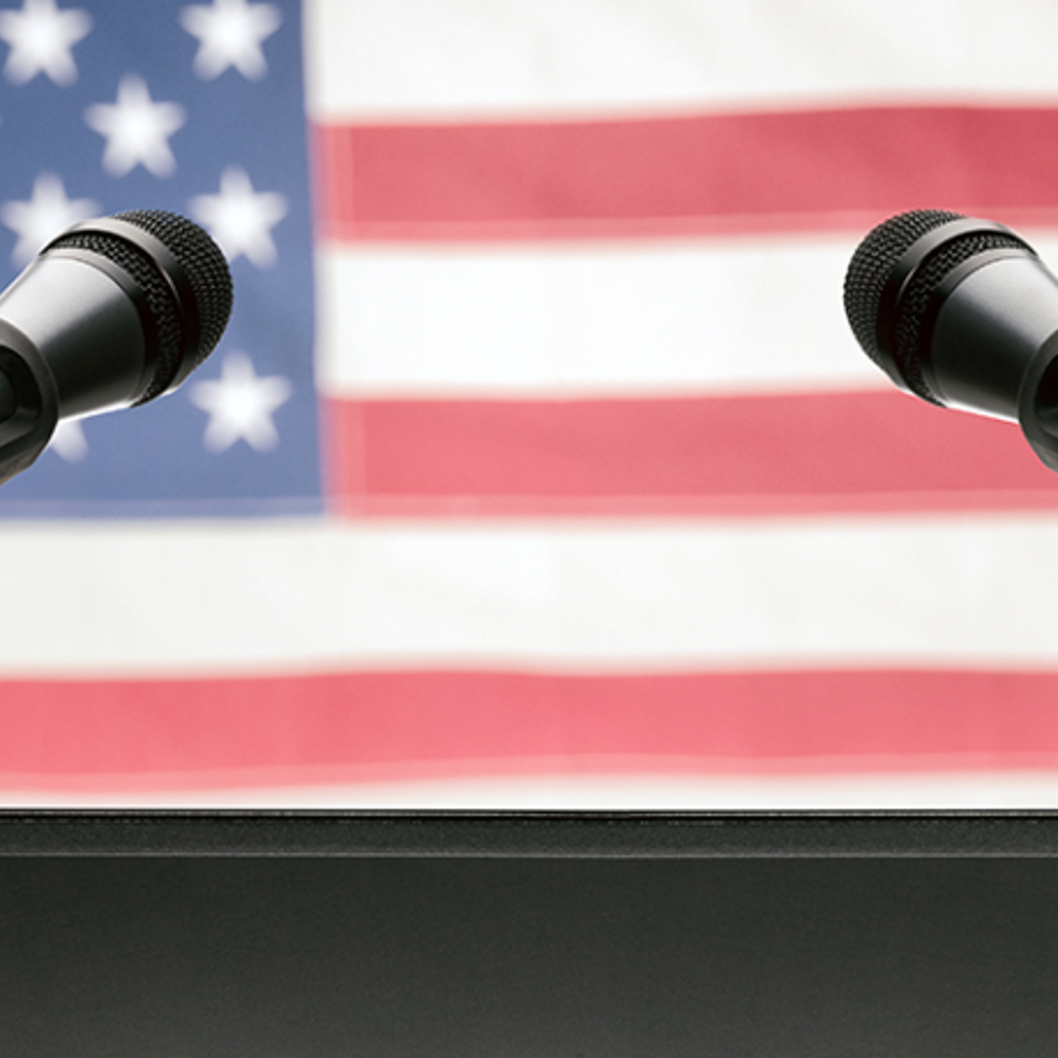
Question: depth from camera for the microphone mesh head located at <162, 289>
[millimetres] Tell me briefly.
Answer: The camera is 659 mm from the microphone mesh head located at <162, 289>.

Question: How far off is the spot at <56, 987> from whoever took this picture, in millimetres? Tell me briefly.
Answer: Around 483 mm.

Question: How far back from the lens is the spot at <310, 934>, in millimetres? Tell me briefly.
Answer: Close to 475 mm.

